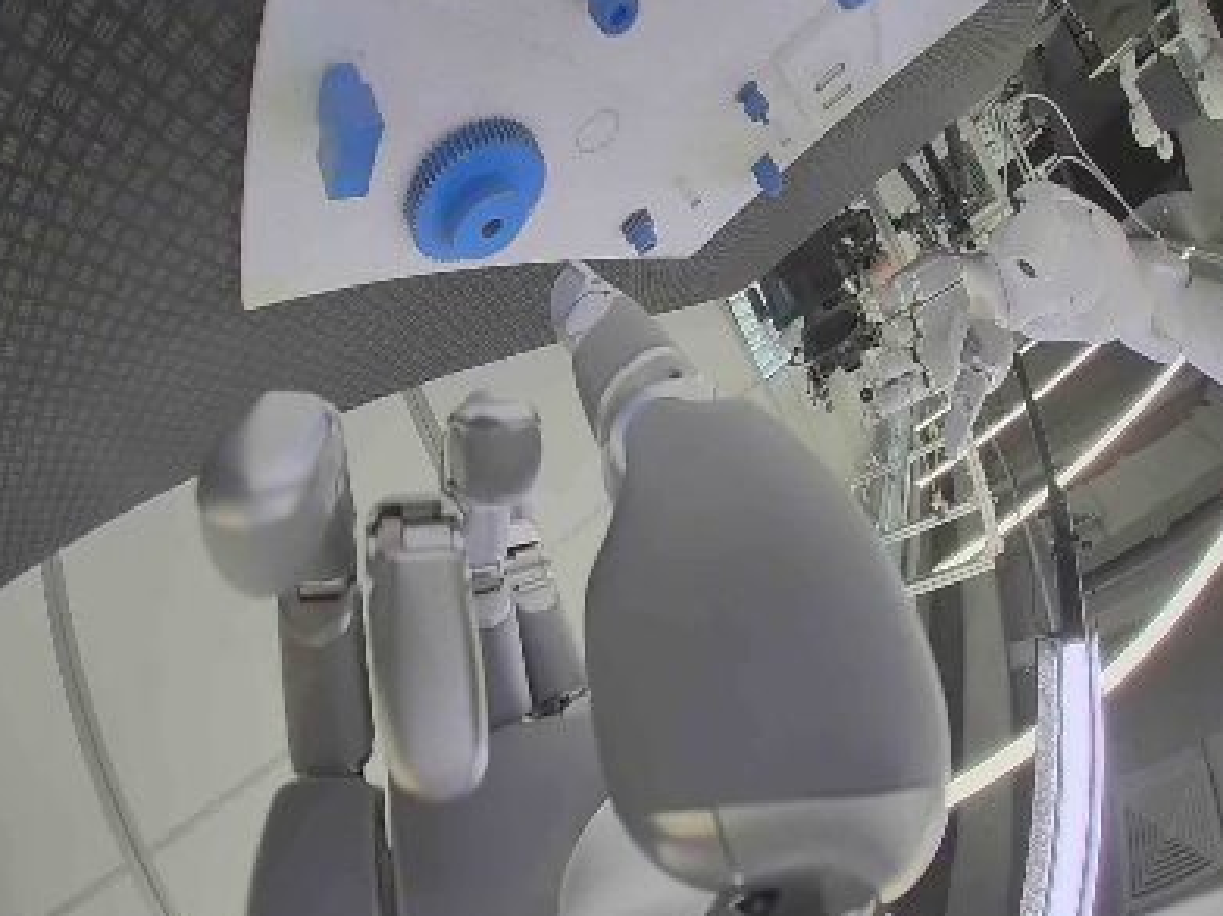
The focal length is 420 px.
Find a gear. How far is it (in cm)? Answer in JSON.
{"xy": [477, 189], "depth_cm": 14.5}
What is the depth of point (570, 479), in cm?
121.0
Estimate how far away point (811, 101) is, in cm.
23.3
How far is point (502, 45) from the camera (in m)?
0.11
